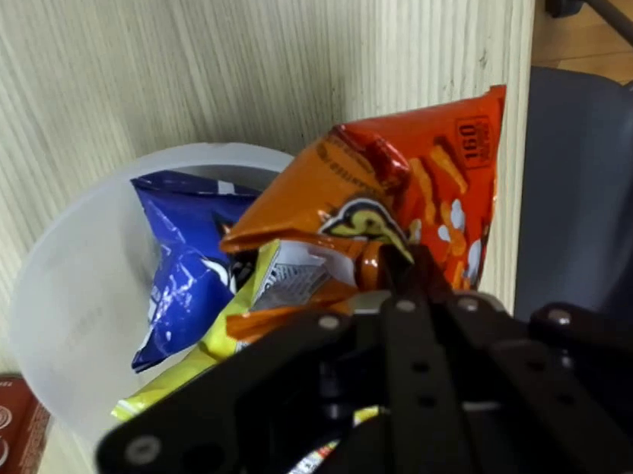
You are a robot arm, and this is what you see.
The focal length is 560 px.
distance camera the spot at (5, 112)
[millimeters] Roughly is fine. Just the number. 289
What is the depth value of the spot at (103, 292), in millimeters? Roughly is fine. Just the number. 327
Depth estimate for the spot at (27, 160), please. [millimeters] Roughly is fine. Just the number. 304
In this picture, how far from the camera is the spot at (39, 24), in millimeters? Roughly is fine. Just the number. 269
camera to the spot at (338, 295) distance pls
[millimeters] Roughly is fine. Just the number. 155
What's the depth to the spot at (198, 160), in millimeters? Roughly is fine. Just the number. 232
